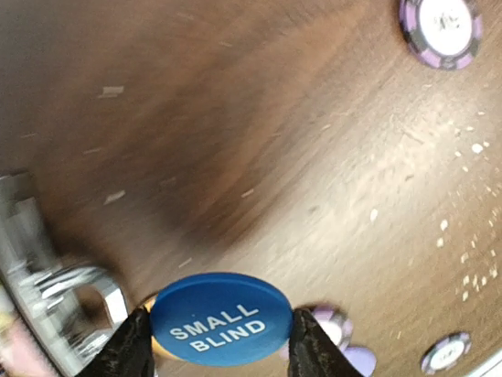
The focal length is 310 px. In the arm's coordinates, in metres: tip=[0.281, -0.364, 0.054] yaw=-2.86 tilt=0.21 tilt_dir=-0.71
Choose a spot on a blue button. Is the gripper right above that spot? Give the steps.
Blue button: pixel (212, 319)
Where the gripper would land: (220, 326)
Gap right in the image ~ -0.002 m
Gap up in the image ~ 0.008 m
Image right, in the arm's axes = (cos(yaw), sin(yaw)) = (cos(-2.86), sin(-2.86)) = (-0.961, -0.278)
Image up, in the arm's axes = (-sin(yaw), cos(yaw)) = (0.278, -0.961)
Move = gap right * image right + gap up * image up = -0.002 * (-0.961, -0.278) + 0.008 * (0.278, -0.961) = (0.004, -0.007) m
Target = tip + move = (0.281, -0.364) + (0.004, -0.007) = (0.285, -0.371) m
Length of the move = sqrt(0.004**2 + (-0.007)**2) = 0.008 m
Lined up (within 0.02 m)? 0.008 < 0.02, so yes
